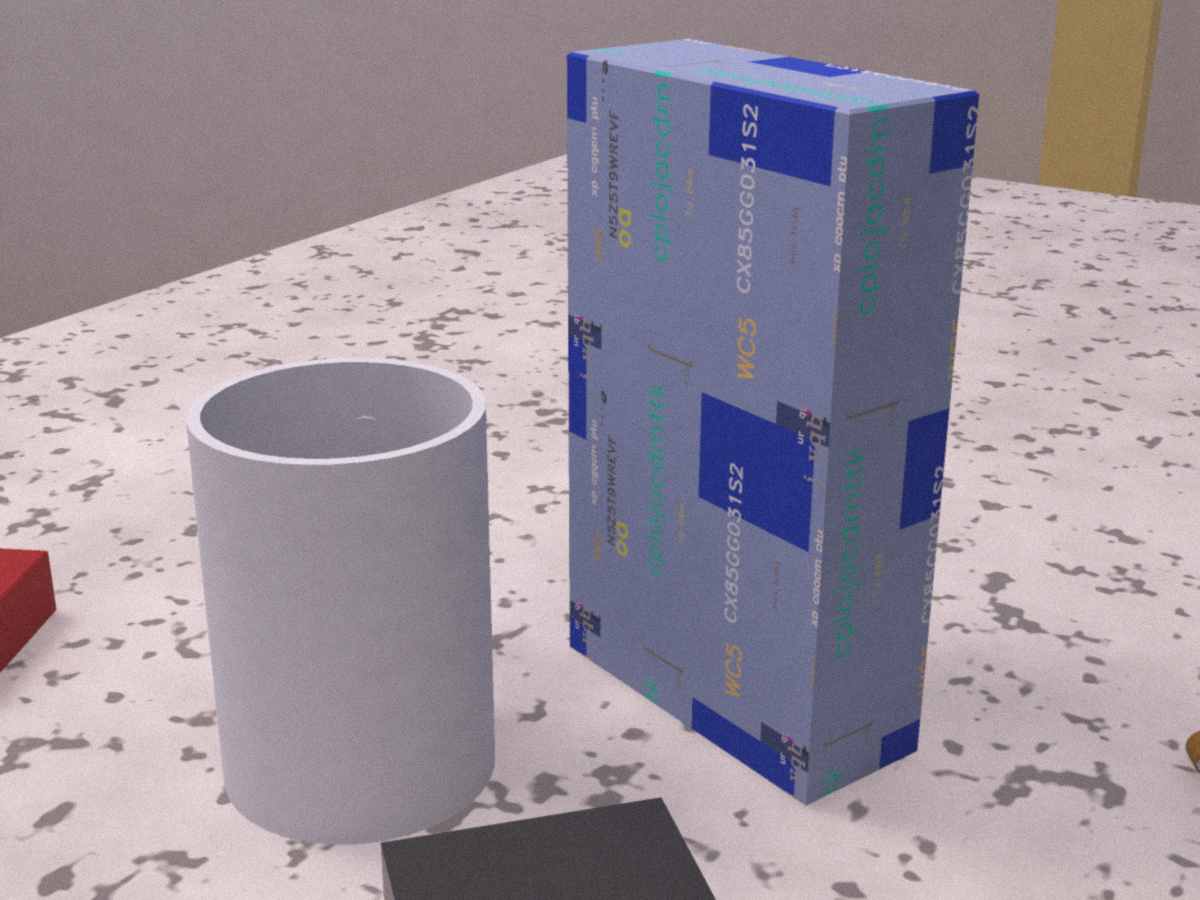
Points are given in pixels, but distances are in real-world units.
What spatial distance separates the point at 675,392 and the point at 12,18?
3.096 metres

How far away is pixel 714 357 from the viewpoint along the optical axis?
0.368 metres

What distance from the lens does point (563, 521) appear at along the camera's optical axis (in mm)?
529

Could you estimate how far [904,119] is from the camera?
32.6 centimetres

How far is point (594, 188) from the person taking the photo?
1.278ft

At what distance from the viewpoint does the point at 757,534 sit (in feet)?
1.214

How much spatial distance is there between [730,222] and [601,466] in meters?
0.089

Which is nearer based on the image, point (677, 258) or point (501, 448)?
point (677, 258)

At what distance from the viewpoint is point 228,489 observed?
1.110 feet

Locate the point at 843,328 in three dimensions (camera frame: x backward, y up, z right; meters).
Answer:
(-0.334, 0.026, 0.052)

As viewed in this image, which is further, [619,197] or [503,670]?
[503,670]

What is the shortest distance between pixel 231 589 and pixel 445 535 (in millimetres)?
49

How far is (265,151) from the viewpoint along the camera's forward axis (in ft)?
10.518

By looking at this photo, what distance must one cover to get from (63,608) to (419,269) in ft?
1.214

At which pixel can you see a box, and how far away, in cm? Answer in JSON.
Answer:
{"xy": [762, 392], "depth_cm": 35.7}

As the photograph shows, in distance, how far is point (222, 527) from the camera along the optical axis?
344 mm

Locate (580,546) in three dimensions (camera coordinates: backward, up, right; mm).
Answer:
(-433, -26, -5)

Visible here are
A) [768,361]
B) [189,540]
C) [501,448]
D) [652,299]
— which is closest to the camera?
[768,361]
